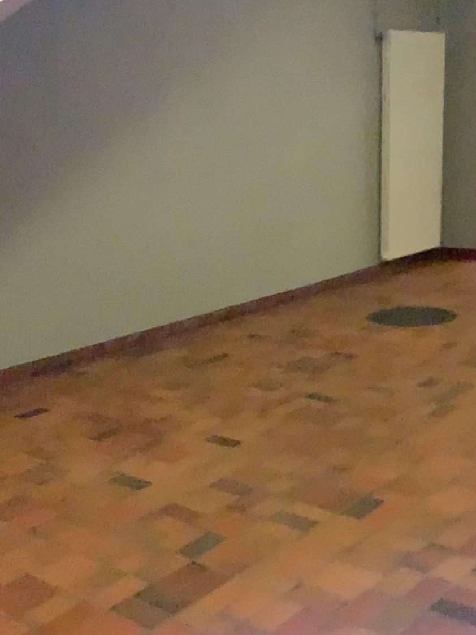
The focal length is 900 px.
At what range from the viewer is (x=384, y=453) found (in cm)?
402

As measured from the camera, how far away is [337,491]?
11.9 ft

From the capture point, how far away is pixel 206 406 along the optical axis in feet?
15.7

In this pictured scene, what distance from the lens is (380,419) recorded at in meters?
4.48

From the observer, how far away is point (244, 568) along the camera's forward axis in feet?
10.00

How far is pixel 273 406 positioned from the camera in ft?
15.6

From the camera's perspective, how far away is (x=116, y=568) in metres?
3.08

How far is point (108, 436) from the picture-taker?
14.4ft

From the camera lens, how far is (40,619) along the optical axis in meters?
2.77

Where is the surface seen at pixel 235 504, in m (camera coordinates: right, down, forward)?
(-0.01, 0.75, 3.55)
